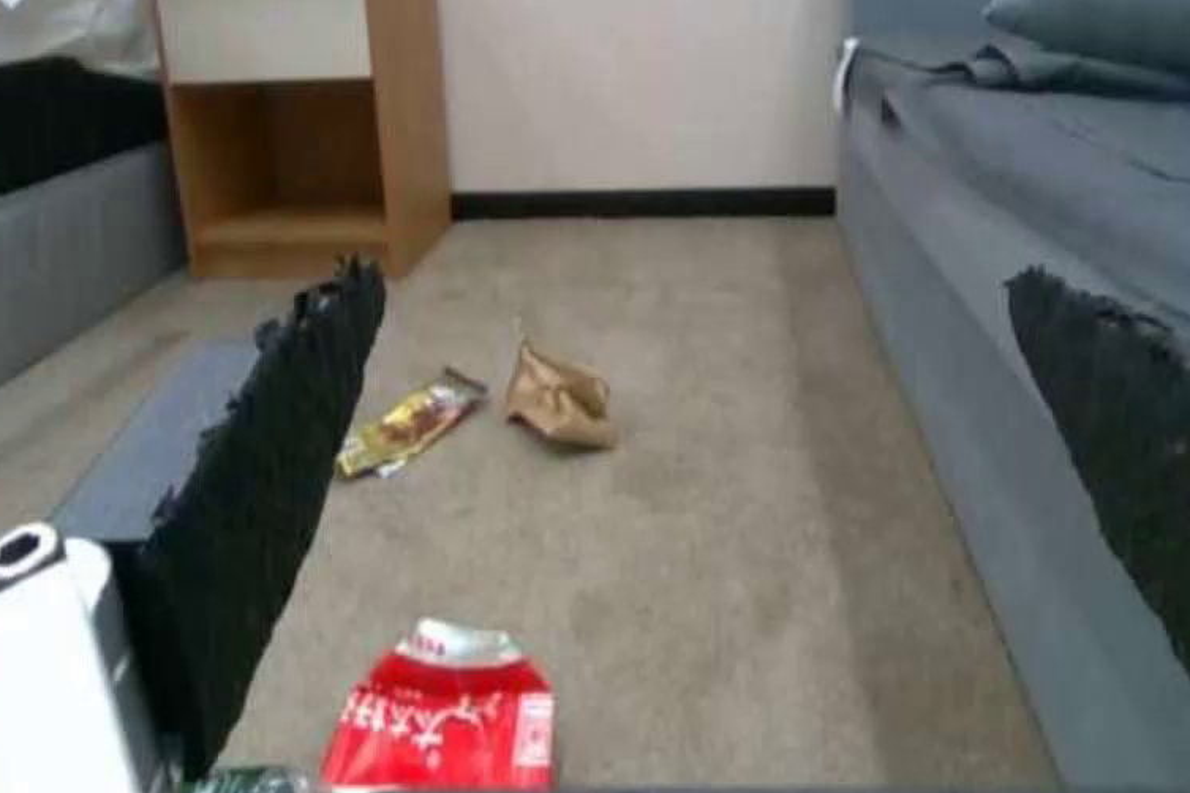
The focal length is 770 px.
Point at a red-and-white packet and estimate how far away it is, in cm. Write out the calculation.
Pixel: (454, 710)
Edges: (344, 710), (552, 701)
Span in pixels = sqrt((552 - 344)**2 + (710 - 701)**2) = 208 px
True span ~ 14.9 cm
Depth = focal length * true span / span in pixels = 770 * 14.9 / 208 = 55.2 cm
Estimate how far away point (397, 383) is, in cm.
104.7
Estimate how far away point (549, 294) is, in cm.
129.0
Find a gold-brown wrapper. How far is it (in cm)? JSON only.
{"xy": [553, 397], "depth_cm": 89.1}
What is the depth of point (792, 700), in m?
0.585
